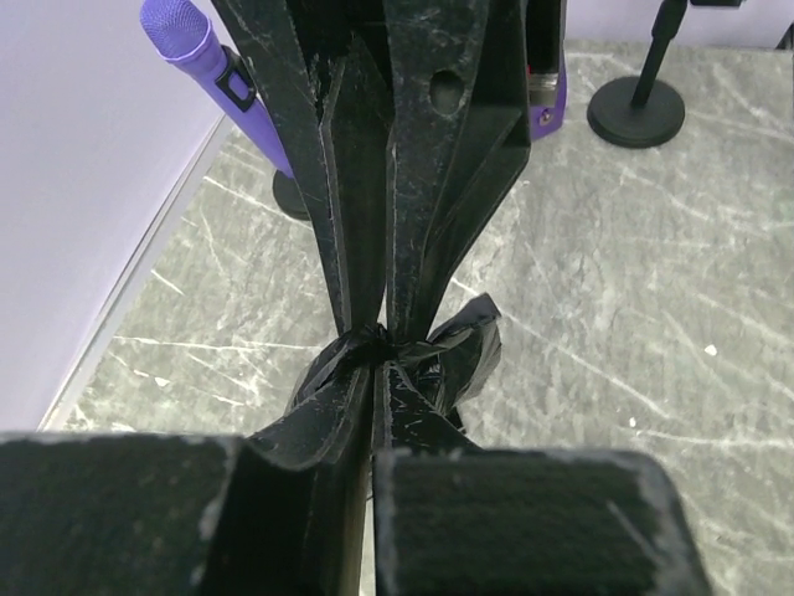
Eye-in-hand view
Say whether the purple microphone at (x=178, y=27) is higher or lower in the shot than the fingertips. higher
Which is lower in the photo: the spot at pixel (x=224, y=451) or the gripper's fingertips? the spot at pixel (x=224, y=451)
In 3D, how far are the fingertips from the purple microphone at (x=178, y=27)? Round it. 35 cm
